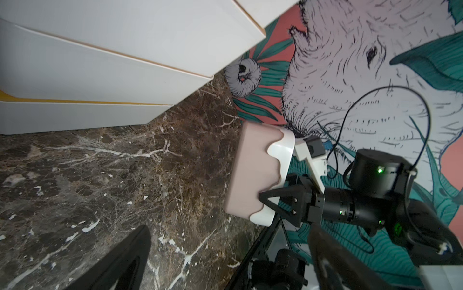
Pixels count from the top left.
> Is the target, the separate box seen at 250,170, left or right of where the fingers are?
Right.
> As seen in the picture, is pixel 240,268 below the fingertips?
Yes.
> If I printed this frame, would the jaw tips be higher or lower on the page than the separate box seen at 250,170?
Lower.
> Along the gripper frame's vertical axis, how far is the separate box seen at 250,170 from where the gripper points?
9.0 cm down.
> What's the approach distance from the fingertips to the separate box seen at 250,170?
Approximately 17.6 cm.
